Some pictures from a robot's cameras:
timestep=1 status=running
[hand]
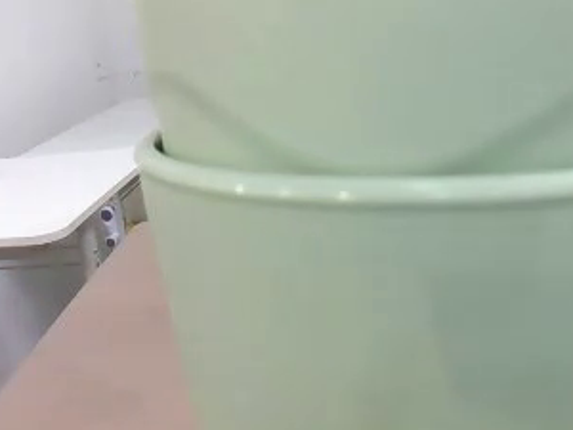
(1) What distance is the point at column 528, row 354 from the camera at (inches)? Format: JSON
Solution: {"answer_in": 2.7}
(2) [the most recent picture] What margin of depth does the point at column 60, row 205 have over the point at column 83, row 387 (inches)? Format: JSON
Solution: {"answer_in": 23.6}
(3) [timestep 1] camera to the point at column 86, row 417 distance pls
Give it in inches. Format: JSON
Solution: {"answer_in": 20.8}
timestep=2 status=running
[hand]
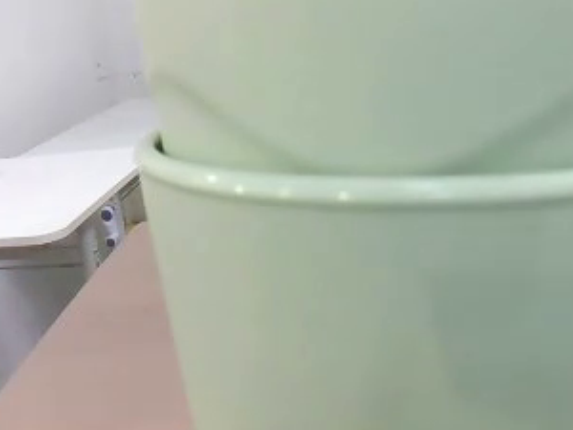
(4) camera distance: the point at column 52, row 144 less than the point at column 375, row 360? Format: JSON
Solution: {"answer": false}
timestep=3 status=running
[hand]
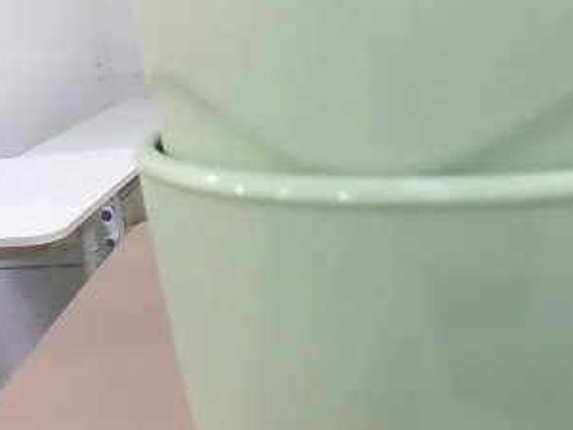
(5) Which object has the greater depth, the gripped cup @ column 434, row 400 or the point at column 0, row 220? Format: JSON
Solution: {"answer": "point at column 0, row 220"}
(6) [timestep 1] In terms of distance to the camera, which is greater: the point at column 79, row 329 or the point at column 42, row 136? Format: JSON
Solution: {"answer": "point at column 42, row 136"}
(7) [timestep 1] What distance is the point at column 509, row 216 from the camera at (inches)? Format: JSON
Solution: {"answer_in": 2.5}
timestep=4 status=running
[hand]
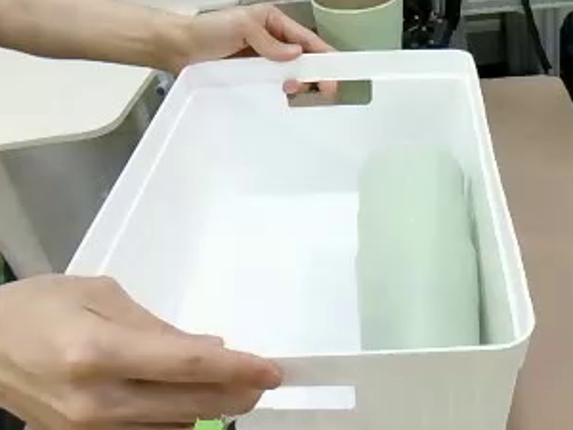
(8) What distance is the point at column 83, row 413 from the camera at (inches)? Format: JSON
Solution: {"answer_in": 10.0}
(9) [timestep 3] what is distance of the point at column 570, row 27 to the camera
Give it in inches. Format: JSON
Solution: {"answer_in": 2.4}
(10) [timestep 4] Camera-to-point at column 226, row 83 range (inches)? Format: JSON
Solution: {"answer_in": 23.6}
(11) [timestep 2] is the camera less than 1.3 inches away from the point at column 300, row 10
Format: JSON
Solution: {"answer": false}
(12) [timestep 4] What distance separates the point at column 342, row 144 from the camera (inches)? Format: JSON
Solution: {"answer_in": 24.1}
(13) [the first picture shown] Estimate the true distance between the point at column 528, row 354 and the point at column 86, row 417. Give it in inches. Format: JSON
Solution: {"answer_in": 20.4}
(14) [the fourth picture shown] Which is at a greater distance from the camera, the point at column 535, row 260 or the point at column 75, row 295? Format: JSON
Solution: {"answer": "point at column 535, row 260"}
